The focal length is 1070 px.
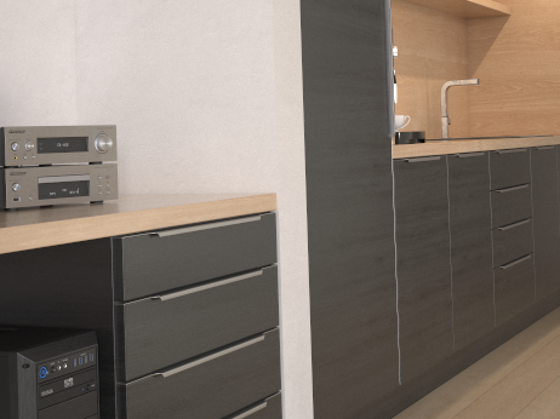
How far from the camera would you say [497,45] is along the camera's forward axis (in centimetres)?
574

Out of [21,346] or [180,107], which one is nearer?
[21,346]

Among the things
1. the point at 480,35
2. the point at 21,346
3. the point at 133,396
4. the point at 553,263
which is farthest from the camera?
the point at 480,35

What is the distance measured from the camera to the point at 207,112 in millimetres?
2710

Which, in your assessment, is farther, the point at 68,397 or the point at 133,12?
the point at 133,12

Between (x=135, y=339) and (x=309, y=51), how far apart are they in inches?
39.3

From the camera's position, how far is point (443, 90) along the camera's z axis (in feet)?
17.1

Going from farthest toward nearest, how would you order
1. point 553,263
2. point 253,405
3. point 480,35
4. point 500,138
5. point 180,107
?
1. point 480,35
2. point 553,263
3. point 500,138
4. point 180,107
5. point 253,405

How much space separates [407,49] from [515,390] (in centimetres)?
194

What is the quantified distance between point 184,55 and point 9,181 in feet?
2.16

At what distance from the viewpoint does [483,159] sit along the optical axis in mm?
4106

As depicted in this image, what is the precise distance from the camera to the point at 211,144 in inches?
107

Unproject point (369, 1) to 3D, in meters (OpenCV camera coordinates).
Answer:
(0.26, -0.61, 3.13)

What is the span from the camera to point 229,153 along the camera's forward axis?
106 inches

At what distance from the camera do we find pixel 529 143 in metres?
4.71

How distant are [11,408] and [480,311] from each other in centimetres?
244

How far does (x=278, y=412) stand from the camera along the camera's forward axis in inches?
104

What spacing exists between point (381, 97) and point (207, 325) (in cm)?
113

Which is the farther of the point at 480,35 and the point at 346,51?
the point at 480,35

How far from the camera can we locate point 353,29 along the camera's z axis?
9.95 feet

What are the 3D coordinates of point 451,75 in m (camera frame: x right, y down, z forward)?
(0.90, -0.70, 5.58)

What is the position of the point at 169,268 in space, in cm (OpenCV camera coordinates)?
(-22, 12, 223)

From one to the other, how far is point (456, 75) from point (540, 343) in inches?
69.0
